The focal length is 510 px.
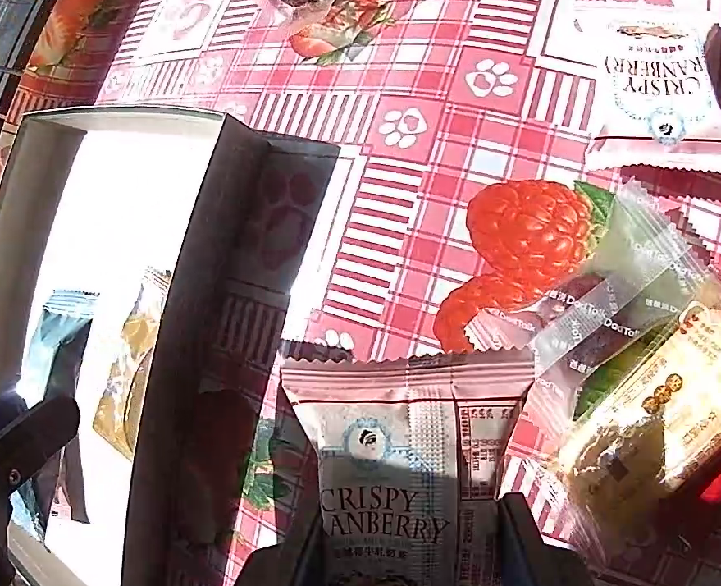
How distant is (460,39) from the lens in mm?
210

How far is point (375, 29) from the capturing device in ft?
0.756

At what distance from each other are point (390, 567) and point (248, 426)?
0.152 metres

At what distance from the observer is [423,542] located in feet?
0.301

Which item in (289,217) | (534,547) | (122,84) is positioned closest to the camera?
(534,547)

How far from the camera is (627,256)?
16.0 centimetres

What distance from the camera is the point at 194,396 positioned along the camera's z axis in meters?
0.247

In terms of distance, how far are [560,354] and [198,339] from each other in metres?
0.168

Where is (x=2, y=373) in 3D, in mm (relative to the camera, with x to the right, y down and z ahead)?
(-281, 48, 323)

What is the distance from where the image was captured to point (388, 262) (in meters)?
0.210

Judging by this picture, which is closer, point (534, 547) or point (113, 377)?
point (534, 547)

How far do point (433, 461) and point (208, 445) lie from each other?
0.579ft

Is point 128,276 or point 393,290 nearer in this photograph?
point 393,290

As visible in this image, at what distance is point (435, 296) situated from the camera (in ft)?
0.656

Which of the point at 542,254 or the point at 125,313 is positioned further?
the point at 125,313

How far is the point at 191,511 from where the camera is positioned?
0.795 feet

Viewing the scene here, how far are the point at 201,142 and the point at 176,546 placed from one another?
22.2 centimetres

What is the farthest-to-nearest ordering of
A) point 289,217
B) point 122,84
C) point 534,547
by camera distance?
1. point 122,84
2. point 289,217
3. point 534,547

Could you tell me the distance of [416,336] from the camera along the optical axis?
0.201 m

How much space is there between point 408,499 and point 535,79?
0.582ft

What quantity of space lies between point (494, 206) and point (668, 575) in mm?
162

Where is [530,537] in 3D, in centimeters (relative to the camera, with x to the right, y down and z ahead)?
(3.2, 4.6, 8.4)

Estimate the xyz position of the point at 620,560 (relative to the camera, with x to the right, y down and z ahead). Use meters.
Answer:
(0.099, 0.100, 0.156)
